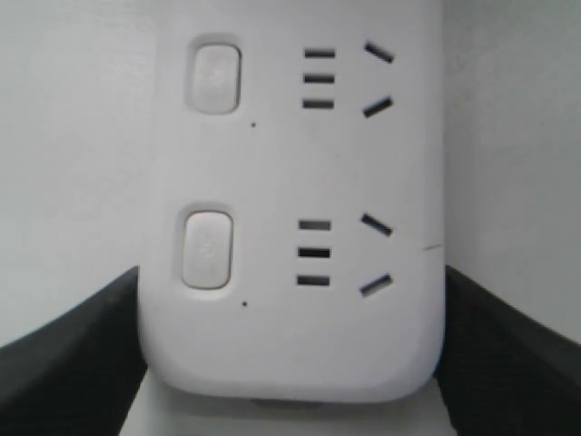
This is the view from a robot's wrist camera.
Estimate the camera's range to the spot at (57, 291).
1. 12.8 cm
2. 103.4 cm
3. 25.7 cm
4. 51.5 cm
1.
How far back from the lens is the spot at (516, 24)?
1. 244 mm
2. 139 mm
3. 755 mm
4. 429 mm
2.
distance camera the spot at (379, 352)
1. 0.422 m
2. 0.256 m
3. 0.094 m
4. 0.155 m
3.
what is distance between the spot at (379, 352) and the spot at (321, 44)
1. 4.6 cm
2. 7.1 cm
2.
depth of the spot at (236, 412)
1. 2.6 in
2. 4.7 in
2.
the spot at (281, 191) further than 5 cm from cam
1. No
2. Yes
2.
